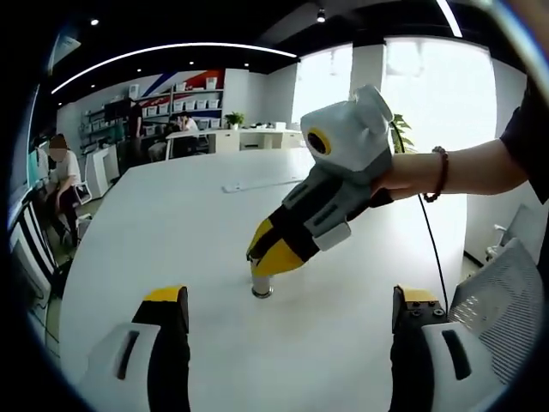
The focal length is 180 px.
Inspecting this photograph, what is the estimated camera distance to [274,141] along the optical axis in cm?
361.5

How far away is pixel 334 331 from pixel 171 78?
635.0 cm

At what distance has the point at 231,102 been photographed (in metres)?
4.689

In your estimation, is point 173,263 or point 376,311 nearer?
point 376,311

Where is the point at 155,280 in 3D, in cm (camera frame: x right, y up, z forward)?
(-20.0, -10.8, 20.9)

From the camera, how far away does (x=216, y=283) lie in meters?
0.232

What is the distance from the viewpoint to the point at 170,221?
350 millimetres

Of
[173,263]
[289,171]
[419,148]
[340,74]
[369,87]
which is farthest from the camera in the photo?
[340,74]

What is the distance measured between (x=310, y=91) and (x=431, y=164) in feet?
14.313

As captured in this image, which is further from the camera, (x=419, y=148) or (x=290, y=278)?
(x=419, y=148)

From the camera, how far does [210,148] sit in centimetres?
298.4

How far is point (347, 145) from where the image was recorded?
5.26 inches

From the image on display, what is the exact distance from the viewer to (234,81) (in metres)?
4.439

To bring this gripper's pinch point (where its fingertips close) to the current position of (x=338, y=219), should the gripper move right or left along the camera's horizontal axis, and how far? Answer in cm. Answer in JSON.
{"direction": "right", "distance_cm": 4.1}

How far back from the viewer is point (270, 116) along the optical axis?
16.969 ft

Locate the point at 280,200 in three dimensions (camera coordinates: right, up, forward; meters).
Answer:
(-0.016, 0.024, 0.490)

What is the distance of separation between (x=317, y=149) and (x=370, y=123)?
0.182ft

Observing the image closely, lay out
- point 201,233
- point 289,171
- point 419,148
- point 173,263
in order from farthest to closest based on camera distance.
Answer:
point 419,148, point 289,171, point 201,233, point 173,263

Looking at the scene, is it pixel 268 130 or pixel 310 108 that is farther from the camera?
pixel 310 108

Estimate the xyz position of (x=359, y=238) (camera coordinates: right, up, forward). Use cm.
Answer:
(15.5, -6.1, 36.3)

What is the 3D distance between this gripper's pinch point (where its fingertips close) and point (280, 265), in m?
0.053

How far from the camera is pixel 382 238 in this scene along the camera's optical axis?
1.204 feet

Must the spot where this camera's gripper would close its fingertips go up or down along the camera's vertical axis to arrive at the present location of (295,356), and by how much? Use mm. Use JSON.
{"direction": "down", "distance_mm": 102}

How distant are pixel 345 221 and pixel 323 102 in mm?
3962

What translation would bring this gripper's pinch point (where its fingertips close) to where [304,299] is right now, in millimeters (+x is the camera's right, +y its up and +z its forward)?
(21, -64, 108)

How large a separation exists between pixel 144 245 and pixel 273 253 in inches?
11.06

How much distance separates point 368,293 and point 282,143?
3.489 m
